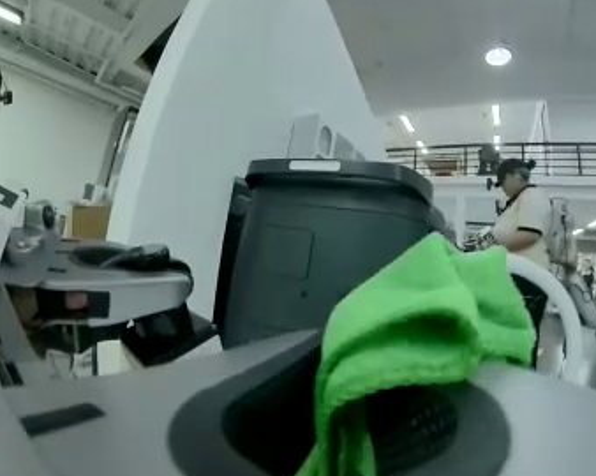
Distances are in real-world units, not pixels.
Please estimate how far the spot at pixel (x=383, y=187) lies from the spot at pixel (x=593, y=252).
5.6 metres
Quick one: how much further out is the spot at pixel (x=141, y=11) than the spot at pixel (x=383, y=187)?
1.0 metres
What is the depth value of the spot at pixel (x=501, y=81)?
3.9 metres
